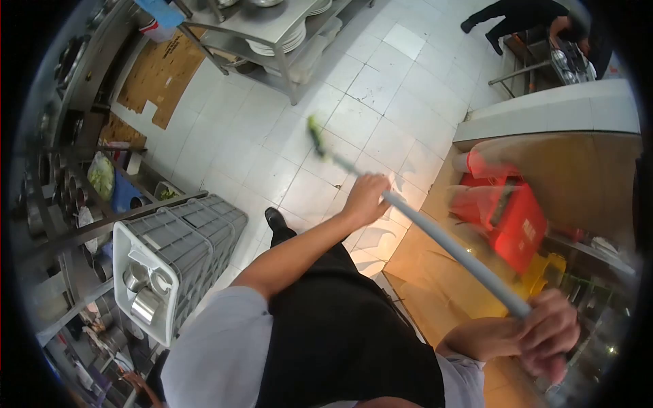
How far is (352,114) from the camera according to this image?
1.339 meters

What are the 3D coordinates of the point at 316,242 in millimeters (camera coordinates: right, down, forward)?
(-27, 76, 437)

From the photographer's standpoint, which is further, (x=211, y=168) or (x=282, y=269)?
(x=211, y=168)

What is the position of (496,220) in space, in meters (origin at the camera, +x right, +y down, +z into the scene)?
(1.064, 0.094, 1.027)

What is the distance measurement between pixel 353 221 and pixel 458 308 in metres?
0.672

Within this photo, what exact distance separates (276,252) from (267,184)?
105.0 centimetres

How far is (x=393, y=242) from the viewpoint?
1533mm

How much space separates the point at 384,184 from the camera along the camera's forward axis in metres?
0.468

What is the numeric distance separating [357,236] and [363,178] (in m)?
1.076

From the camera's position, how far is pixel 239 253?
4.649 feet

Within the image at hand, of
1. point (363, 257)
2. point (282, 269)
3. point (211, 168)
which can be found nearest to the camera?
point (282, 269)

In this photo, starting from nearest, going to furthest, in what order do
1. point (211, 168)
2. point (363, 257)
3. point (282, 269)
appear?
point (282, 269)
point (211, 168)
point (363, 257)

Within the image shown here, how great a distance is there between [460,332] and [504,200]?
114.7 centimetres

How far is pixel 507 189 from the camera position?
3.257ft

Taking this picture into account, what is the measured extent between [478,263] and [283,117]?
1.380 metres

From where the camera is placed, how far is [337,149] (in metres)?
1.360

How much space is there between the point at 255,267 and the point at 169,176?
1.526 m

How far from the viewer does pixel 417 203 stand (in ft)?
4.885

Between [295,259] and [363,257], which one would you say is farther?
[363,257]

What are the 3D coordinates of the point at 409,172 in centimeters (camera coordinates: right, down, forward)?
(58.2, -24.3, 144.5)

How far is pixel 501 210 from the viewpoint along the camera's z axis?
1.020m

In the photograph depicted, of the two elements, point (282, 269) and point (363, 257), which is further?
point (363, 257)

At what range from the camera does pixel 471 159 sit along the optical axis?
0.998 m
